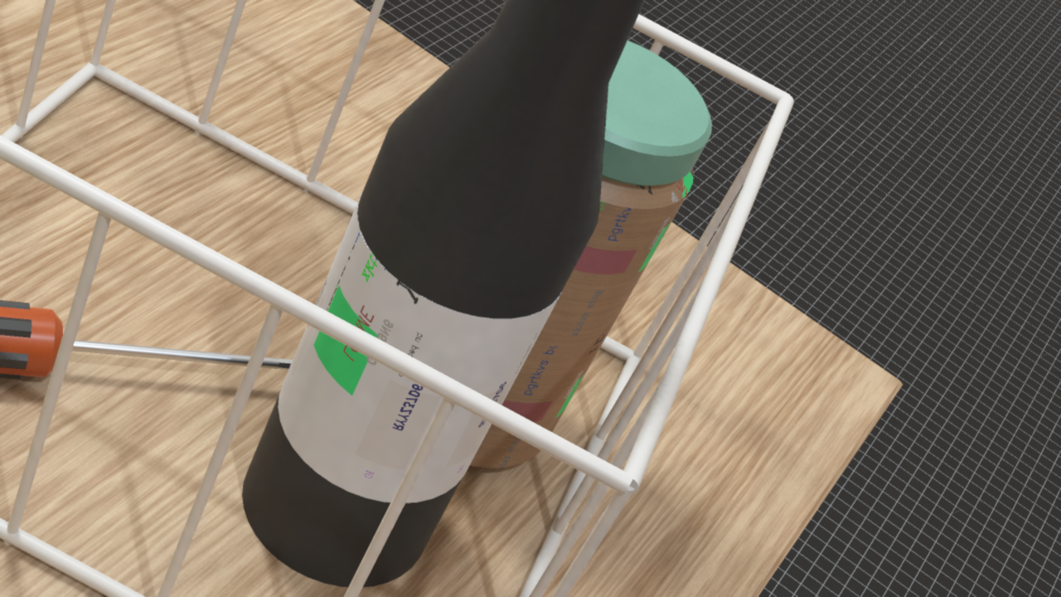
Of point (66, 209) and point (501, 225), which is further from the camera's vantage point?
point (66, 209)

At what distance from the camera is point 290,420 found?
48.5 centimetres

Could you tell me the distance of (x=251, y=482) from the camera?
51.1 cm

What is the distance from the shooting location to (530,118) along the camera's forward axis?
0.412m

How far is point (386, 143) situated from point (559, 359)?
0.389 ft

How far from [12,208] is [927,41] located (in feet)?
7.164

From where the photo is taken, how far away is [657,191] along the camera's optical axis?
1.624 feet

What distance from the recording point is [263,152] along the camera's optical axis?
63.7 centimetres

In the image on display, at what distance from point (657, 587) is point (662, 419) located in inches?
6.17

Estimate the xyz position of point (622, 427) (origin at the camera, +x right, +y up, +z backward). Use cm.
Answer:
(2.8, -3.9, -51.9)

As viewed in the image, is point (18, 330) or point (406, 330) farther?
point (18, 330)

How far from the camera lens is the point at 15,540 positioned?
0.471m

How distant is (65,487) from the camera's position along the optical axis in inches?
19.53

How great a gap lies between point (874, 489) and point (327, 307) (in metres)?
1.360

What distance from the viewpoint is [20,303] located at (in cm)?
51.3

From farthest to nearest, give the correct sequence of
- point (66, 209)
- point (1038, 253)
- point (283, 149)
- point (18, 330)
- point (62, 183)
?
point (1038, 253), point (283, 149), point (66, 209), point (18, 330), point (62, 183)

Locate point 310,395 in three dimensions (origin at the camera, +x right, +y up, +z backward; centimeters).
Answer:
(-6.1, -2.7, -47.5)

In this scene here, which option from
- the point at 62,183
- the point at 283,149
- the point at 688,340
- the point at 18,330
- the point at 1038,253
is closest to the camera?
the point at 62,183

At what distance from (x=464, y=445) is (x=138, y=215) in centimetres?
12.6

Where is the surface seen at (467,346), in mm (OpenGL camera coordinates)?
(-16, -12, -446)

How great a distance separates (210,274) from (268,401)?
59 millimetres

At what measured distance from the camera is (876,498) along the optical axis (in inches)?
68.41

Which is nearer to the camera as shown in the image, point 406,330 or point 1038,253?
point 406,330
